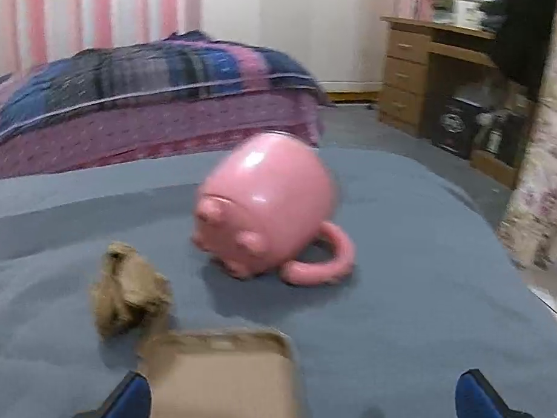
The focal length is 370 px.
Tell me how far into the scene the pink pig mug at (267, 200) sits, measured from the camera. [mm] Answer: ~205mm
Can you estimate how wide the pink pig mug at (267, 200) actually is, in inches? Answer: ~3.3in
